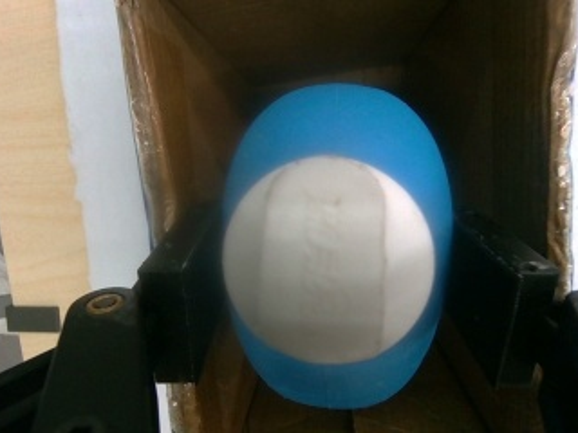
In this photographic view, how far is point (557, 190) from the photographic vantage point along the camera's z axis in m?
0.089

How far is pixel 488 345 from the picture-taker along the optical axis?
0.079 m

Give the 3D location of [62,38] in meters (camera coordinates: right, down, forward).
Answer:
(-0.153, -0.120, 0.264)

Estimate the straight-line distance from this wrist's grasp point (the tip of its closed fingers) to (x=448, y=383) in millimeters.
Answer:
84

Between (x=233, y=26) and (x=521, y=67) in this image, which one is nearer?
(x=521, y=67)

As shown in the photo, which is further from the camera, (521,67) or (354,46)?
(354,46)

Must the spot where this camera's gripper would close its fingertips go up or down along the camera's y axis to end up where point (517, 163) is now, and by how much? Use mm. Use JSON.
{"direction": "up", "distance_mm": 22}

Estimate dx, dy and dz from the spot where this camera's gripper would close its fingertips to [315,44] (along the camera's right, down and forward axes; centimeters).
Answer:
(0.1, -8.4, 5.9)

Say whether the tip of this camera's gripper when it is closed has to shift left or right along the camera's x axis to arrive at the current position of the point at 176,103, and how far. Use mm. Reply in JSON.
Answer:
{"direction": "left", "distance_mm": 43}

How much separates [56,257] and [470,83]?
11.82 inches

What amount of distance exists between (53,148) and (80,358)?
279mm

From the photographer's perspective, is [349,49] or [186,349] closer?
[186,349]

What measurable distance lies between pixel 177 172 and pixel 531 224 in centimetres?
7.9

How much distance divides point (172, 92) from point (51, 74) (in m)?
0.227

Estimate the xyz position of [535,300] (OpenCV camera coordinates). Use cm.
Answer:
(4.4, 1.5, 6.9)

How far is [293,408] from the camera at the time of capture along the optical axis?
0.516ft

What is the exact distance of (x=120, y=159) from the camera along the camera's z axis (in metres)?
0.269

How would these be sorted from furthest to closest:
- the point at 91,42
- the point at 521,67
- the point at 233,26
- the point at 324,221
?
1. the point at 91,42
2. the point at 233,26
3. the point at 521,67
4. the point at 324,221

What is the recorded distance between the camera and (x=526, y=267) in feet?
0.230

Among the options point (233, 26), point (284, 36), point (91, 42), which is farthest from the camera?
point (91, 42)

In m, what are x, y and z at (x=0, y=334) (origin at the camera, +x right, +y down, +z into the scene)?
(-0.759, 0.312, 1.029)

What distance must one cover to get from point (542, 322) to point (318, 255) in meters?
0.043

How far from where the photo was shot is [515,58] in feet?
0.327

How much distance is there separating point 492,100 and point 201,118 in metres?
0.091

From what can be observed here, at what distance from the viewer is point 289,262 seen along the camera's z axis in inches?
2.85

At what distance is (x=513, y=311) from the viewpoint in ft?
0.232

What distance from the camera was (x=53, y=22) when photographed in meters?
0.273
